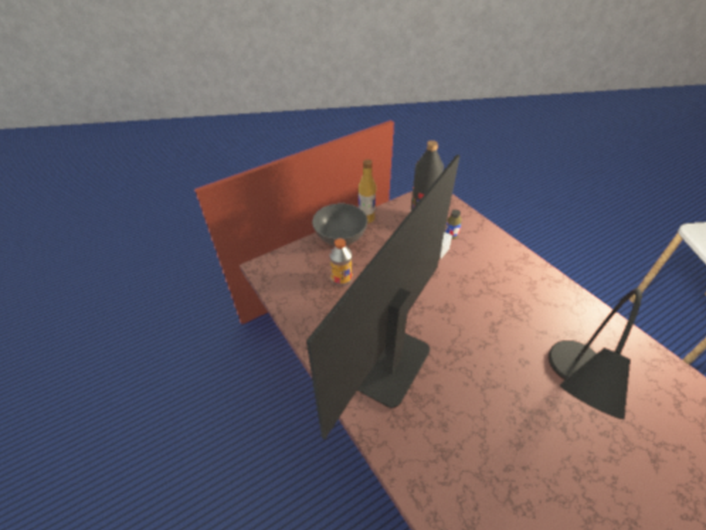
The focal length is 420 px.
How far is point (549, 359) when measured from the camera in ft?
3.66

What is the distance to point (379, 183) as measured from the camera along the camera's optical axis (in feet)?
6.47

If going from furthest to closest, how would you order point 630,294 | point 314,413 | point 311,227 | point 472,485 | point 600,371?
point 311,227, point 314,413, point 472,485, point 630,294, point 600,371

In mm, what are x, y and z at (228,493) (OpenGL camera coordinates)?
(-451, -830, -1491)

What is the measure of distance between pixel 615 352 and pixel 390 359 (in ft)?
1.60

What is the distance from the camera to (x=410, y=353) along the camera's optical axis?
3.717 feet

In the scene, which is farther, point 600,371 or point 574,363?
point 574,363

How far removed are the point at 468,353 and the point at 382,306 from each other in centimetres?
40.0

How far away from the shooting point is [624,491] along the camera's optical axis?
90.1cm

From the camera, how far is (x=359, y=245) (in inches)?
56.94

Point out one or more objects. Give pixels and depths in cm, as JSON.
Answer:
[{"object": "monitor", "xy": [380, 315], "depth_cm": 88.6}, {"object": "bowl", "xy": [340, 223], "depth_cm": 150.8}, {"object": "bottle", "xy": [340, 264], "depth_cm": 124.6}]

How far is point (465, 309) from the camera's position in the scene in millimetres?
1249

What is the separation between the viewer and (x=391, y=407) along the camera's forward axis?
1028mm

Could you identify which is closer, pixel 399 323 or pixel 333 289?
pixel 399 323

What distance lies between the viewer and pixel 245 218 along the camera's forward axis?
65.55 inches

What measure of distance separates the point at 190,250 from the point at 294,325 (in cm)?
143.1

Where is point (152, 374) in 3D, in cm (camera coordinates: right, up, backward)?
(-89.2, -48.6, -183.6)

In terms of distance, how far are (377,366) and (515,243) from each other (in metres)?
0.68
